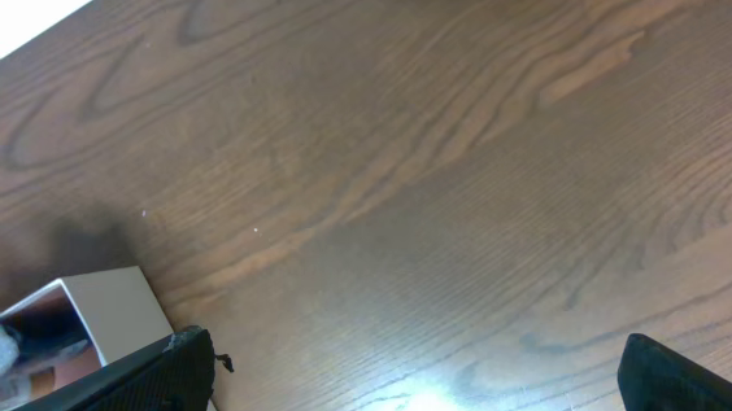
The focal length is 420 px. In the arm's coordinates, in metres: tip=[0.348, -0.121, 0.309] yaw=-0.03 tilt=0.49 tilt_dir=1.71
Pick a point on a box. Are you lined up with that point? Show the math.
Box: pixel (105, 292)
Where the gripper would land: (442, 264)
Error right in the picture ≈ -0.305 m
Error up in the picture ≈ -0.027 m
Picture right, in the arm's axes = (cos(yaw), sin(yaw)) = (cos(-0.03), sin(-0.03)) = (1.000, -0.030)
Picture up, in the arm's axes = (-sin(yaw), cos(yaw)) = (0.030, 1.000)
Move = error right × picture right + error up × picture up = -0.305 × (1.000, -0.030) + (-0.027) × (0.030, 1.000) = (-0.306, -0.018) m
Goal = tip + move = (0.348, -0.121) + (-0.306, -0.018) = (0.042, -0.139) m
Length of the move = √((-0.306)² + (-0.018)²) = 0.307 m
Lined up (within 0.02 m)? 0.307 ≥ 0.02, so no
